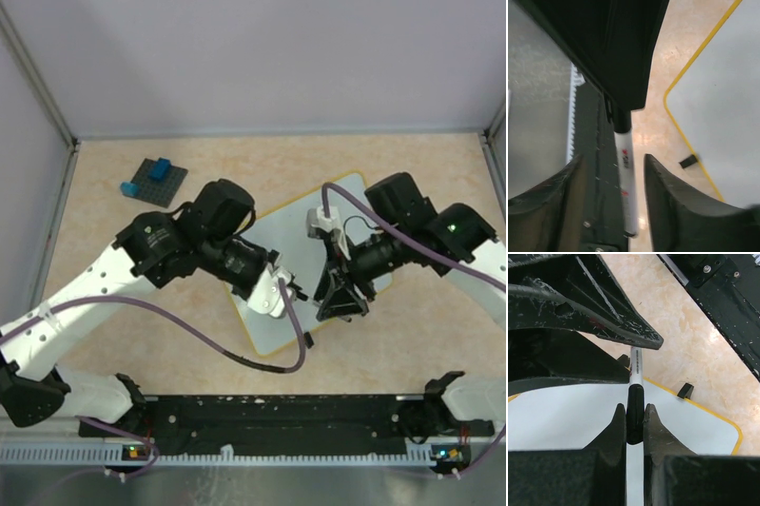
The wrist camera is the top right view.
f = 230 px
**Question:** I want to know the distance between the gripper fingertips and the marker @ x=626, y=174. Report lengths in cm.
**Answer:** 1.3 cm

